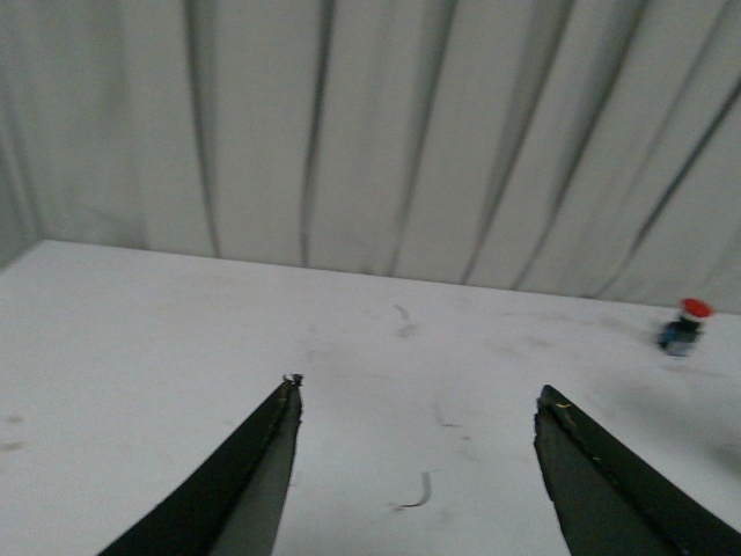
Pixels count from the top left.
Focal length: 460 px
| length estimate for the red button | 8.2 cm |
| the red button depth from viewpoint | 60.7 cm |
